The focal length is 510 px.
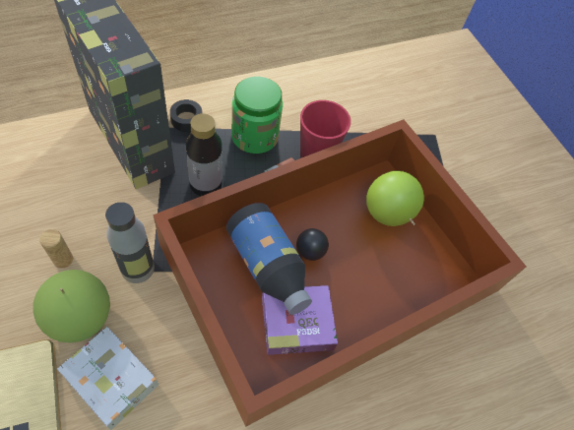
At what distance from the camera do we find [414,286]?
687 millimetres

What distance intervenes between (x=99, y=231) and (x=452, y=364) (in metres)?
0.49

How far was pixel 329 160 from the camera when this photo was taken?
704mm

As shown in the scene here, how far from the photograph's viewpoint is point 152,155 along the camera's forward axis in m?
0.69

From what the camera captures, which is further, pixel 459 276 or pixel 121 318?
pixel 459 276

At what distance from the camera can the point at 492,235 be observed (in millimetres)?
656

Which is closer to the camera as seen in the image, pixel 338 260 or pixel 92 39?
pixel 92 39

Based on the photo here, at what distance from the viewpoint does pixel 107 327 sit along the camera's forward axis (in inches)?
23.20

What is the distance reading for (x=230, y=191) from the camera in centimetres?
64.9

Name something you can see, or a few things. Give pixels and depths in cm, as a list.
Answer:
- bottle (129,243): 56.6 cm
- box (108,377): 55.9 cm
- ball (312,244): 65.8 cm
- cup (322,124): 76.9 cm

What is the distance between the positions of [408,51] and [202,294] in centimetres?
61.6

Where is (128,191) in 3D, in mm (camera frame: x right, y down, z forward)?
(-226, -34, 721)

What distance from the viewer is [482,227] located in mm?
661

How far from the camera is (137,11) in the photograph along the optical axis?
2.03m

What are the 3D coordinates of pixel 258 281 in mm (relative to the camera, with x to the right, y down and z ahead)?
(-34, 79, 599)

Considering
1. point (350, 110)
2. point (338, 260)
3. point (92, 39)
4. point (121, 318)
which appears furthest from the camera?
point (350, 110)

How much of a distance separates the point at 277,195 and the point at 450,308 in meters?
0.27

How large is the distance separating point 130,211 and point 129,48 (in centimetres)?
18.7
